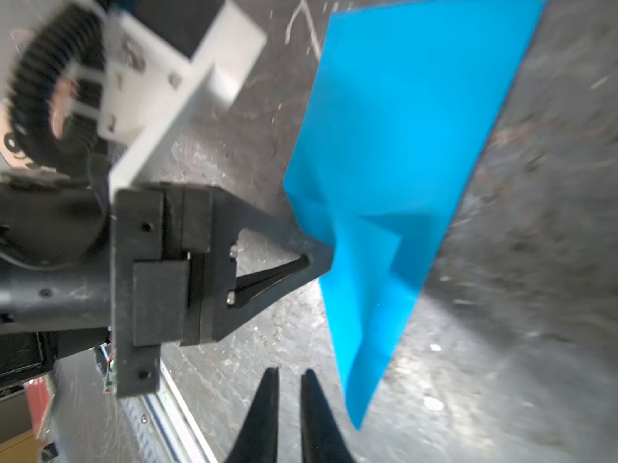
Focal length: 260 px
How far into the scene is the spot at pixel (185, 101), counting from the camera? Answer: It's 0.096 metres away.
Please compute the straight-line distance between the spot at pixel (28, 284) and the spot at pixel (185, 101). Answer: About 0.081 metres, straight-line.
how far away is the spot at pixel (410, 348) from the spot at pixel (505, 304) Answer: My estimate is 0.048 metres.
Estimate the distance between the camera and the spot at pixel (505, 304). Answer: 0.120 metres, roughly.
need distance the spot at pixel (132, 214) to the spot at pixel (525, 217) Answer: Looks like 0.147 metres.
